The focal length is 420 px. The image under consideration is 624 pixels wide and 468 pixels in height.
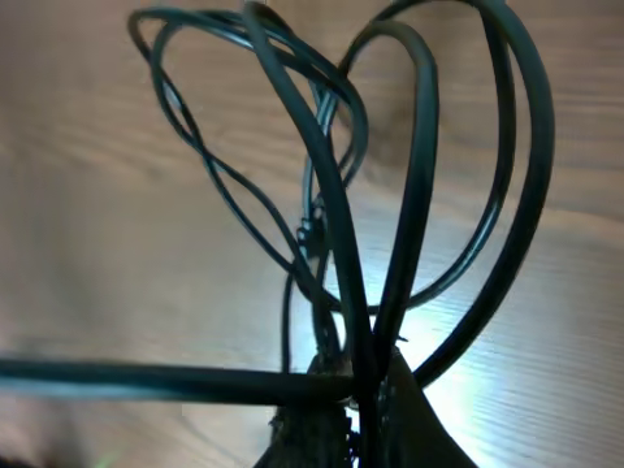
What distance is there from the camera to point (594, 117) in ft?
0.749

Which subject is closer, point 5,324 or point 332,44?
point 332,44

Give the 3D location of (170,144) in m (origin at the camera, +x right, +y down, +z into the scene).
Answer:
(-0.113, -0.072, 0.350)

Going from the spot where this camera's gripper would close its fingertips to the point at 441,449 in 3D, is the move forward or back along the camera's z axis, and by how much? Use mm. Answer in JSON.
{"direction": "back", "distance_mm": 40}

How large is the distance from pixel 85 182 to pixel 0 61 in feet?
0.450

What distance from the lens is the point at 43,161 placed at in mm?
411

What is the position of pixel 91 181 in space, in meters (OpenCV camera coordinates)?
(-0.197, -0.047, 0.393)

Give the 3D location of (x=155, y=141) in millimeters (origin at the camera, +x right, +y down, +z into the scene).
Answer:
(-127, -76, 355)

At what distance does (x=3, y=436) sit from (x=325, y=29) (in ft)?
1.979

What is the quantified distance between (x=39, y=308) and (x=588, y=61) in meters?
0.529

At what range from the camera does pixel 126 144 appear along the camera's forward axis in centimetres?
36.8

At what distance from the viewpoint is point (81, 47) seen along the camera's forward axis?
0.365 m

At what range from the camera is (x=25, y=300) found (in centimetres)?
46.8

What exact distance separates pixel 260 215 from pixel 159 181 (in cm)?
9.8

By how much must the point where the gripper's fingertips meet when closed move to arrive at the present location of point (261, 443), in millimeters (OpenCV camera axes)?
(-51, 153, 287)

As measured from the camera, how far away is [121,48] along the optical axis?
1.144ft

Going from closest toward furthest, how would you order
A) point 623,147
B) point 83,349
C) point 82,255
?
point 623,147 → point 82,255 → point 83,349

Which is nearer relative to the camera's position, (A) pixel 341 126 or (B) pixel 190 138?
(A) pixel 341 126

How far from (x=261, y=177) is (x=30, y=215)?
0.870 feet

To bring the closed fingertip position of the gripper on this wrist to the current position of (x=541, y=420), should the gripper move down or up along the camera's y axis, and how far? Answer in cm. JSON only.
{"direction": "down", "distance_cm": 9.4}

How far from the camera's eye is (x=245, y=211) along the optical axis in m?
0.335

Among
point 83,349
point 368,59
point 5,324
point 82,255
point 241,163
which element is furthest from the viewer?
point 5,324

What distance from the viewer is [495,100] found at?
0.811 ft

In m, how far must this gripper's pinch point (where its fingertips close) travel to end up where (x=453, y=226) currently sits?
0.203

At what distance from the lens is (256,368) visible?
365mm

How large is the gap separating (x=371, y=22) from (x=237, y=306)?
237 millimetres
